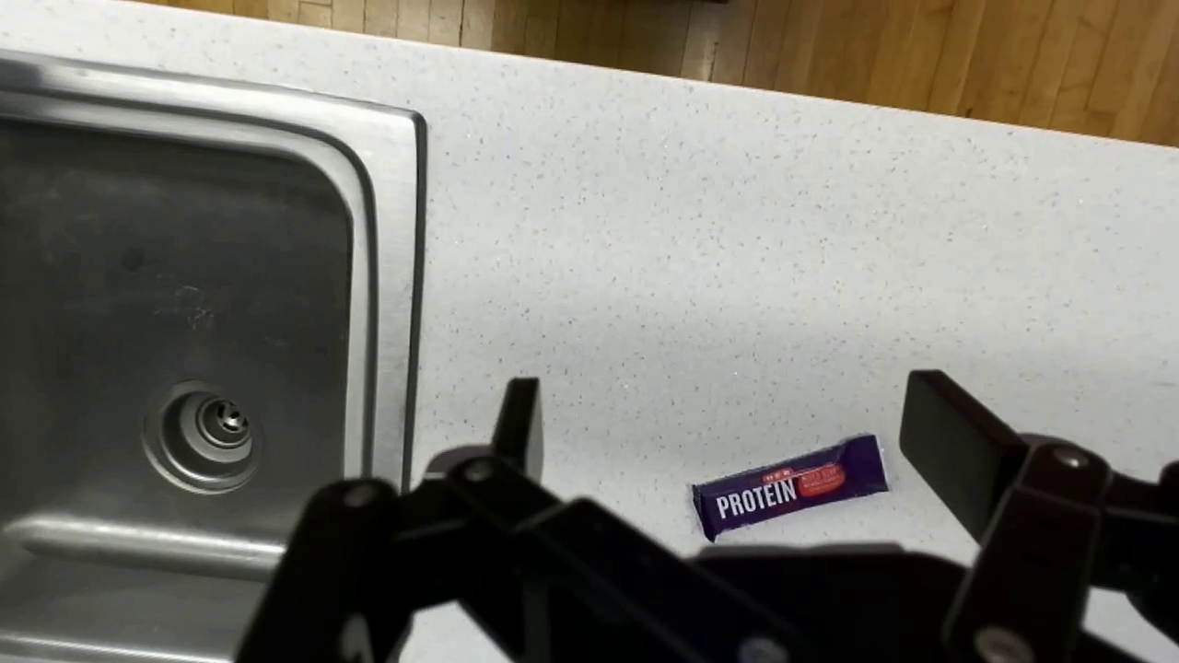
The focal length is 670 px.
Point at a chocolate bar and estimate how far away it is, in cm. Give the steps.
Location: (833, 475)
Edge pixels: (697, 513), (881, 460)
Size in the image = sqrt((881 - 697)^2 + (513 - 460)^2) = 191 px
Physical size ≈ 13.8 cm
Distance from the camera = focal length * physical size / size in the image = 670 * 13.8 / 191 = 48.4 cm
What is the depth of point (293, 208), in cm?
57.6
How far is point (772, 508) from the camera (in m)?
0.49
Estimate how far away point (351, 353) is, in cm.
48.2
